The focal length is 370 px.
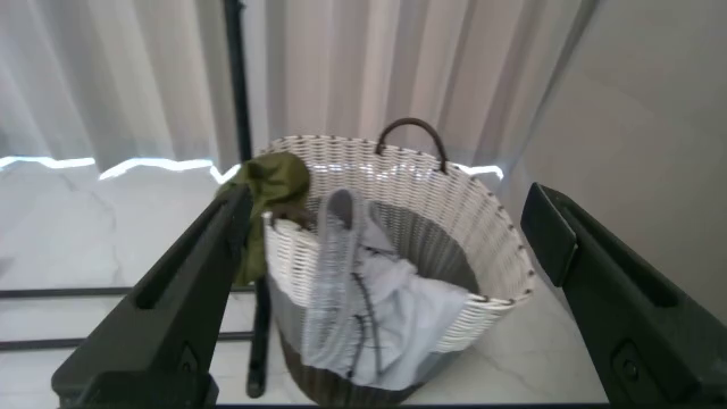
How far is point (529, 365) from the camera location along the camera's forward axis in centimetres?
90.3

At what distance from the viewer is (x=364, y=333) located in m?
0.483

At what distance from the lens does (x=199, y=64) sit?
1.196 m

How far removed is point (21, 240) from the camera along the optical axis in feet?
3.396

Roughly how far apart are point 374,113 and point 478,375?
3.183ft

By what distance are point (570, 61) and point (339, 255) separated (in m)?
1.085

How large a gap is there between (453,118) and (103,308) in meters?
1.334

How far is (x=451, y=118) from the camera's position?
150.0 cm

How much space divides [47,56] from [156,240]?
0.696 m

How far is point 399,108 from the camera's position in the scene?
1403 mm

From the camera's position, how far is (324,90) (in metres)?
1.325

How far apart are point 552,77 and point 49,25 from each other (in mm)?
1706

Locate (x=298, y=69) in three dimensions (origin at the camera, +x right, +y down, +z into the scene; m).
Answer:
(-0.213, -0.475, 1.270)

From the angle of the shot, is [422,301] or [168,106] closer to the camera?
[422,301]

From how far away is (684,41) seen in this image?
0.795 metres

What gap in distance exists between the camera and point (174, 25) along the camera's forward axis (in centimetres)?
114.0

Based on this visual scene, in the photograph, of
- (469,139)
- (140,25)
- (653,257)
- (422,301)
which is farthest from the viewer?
(469,139)

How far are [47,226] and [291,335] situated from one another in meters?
0.937

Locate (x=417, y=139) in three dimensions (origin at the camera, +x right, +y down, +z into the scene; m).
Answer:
(0.238, -0.275, 1.500)

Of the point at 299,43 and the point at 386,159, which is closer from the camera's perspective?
the point at 386,159

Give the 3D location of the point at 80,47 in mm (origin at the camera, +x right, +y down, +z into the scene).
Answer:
(-869, -496, 1122)

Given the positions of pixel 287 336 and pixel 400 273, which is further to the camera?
pixel 287 336

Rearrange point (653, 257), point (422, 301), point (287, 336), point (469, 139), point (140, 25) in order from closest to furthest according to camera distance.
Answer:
point (422, 301) → point (287, 336) → point (653, 257) → point (140, 25) → point (469, 139)
